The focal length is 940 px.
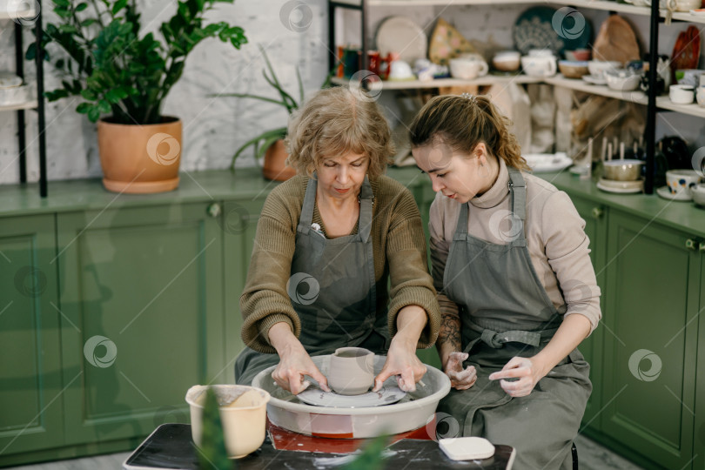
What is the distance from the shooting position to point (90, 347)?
3.26m

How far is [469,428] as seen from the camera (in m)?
2.05

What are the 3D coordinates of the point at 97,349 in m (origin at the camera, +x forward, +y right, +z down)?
(3.28, -0.89, 0.40)

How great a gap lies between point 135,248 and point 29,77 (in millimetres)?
772

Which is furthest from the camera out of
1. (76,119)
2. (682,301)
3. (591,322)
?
(76,119)

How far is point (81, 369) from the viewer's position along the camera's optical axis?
3262mm

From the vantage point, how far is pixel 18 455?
3271mm

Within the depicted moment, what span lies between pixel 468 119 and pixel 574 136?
1.87 metres

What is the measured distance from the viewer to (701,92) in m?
3.01

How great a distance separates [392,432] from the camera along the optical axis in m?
1.83

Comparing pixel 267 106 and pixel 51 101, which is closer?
pixel 51 101

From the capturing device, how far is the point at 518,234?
2184 millimetres

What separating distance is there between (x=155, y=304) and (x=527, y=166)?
5.26 feet

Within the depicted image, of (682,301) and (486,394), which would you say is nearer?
(486,394)

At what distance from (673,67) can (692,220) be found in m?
0.71

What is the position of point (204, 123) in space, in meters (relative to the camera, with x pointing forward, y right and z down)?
(3.71, -0.59, -0.44)

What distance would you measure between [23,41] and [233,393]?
217 centimetres

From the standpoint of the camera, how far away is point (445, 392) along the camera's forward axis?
74.0 inches

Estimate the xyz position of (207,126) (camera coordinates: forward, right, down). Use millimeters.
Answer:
(3719, -576, -431)

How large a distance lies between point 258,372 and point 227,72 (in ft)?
6.06

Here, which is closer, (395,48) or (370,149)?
(370,149)

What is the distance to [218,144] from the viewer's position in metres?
3.76

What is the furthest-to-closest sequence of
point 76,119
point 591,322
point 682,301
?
point 76,119, point 682,301, point 591,322
